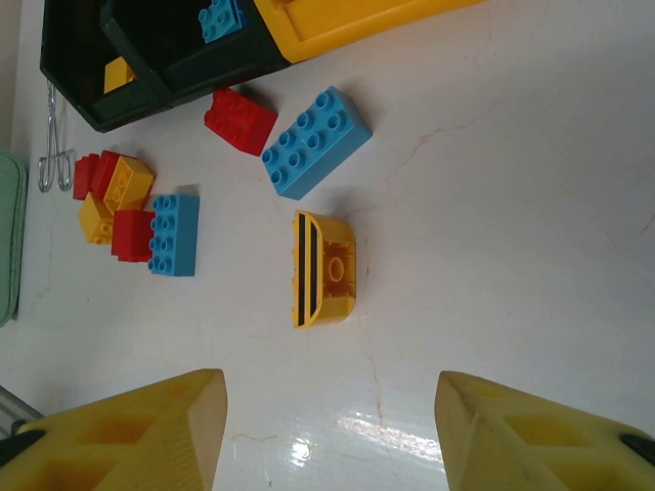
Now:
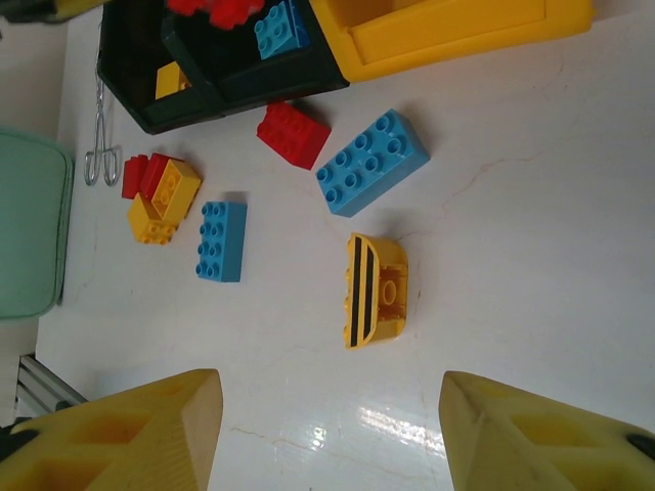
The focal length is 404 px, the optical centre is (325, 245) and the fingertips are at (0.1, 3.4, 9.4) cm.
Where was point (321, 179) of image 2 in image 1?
[266, 161]
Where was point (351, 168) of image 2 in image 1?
[295, 148]
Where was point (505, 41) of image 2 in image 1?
[431, 7]
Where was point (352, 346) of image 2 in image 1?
[300, 325]
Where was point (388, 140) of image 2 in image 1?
[328, 116]
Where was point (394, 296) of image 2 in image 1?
[342, 273]
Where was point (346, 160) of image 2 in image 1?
[289, 140]
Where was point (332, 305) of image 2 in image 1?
[282, 290]
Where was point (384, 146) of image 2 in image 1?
[325, 123]
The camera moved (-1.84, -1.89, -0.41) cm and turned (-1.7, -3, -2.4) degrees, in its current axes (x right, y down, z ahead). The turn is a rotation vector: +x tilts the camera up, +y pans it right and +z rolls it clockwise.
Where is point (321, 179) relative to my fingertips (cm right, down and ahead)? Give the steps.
Same point in image 1: (266, 161)
Lens distortion: small
Corrected for the turn = (266, 161) rotated by (1.7, 3, 2.4) degrees = (291, 147)
Parallax in y = 147 − 179 = -32 px
Pixels from centre = 147 − 245 = -98 px
Depth = (focal length × move down − pixels from centre × move ahead) ÷ parallax = (404 × (-1.89) − (-98) × (-0.41)) ÷ (-32) = (-763.56 − 40.18) ÷ (-32) = -803.74 ÷ (-32) = 25.1 cm
Right of the camera = (x − centre x) × depth ÷ focal length = (321 − 325) × 25.1 ÷ 404 = -0.2 cm
Down from the camera = (y − centre y) × depth ÷ focal length = (179 − 245) × 25.1 ÷ 404 = -4.1 cm
From the fingertips = (right, down, depth) − fingertips = (-0.2, -4.1, 25.1) − (0.1, 3.4, 9.4) = (-0.3, -7.5, 15.7) cm
Between the fingers? no
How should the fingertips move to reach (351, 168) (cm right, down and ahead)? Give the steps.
Same point in image 1: (295, 148)
Lens distortion: small
Corrected for the turn = (295, 148) rotated by (1.7, 3, 2.4) degrees = (320, 135)
Parallax in y = 135 − 168 = -33 px
Pixels from centre = 135 − 245 = -110 px
Depth = (focal length × move down − pixels from centre × move ahead) ÷ parallax = (404 × (-1.89) − (-110) × (-0.41)) ÷ (-33) = (-763.56 − 45.1) ÷ (-33) = -808.66 ÷ (-33) = 24.5 cm
Right of the camera = (x − centre x) × depth ÷ focal length = (351 − 325) × 24.5 ÷ 404 = 1.6 cm
Down from the camera = (y − centre y) × depth ÷ focal length = (168 − 245) × 24.5 ÷ 404 = -4.7 cm
From the fingertips = (right, down, depth) − fingertips = (1.6, -4.7, 24.5) − (0.1, 3.4, 9.4) = (1.5, -8.1, 15.1) cm
Between the fingers? no
